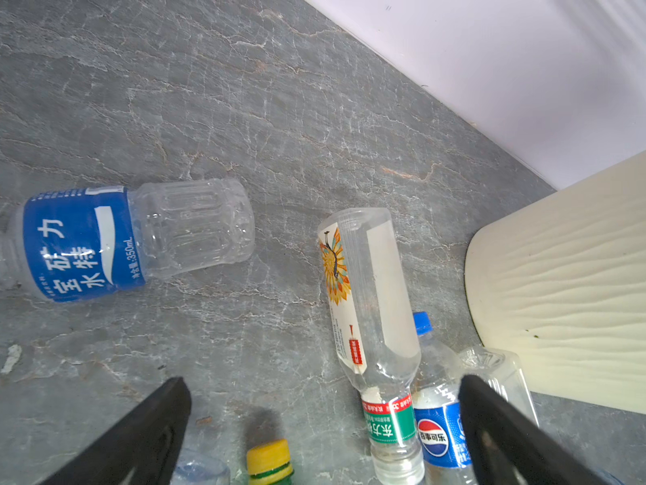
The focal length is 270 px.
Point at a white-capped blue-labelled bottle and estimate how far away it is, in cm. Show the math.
Position in the image: (85, 243)
Endpoints: (83, 189), (94, 297)
Size in the image = √((94 − 83)² + (297 − 189)²) = 109 px
Real size ≈ 6.1 cm
Depth = focal length × real size ÷ size in the image = 270 × 6.1 ÷ 109 = 15.1 cm
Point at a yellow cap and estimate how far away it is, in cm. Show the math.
Position in the image: (268, 457)
Endpoints: (247, 465), (290, 457)
Size in the image = √((290 − 247)² + (465 − 457)²) = 44 px
Real size ≈ 2.9 cm
Depth = focal length × real size ÷ size in the image = 270 × 2.9 ÷ 44 = 17.8 cm
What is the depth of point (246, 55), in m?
0.315
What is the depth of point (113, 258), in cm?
15.8
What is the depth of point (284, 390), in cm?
22.8
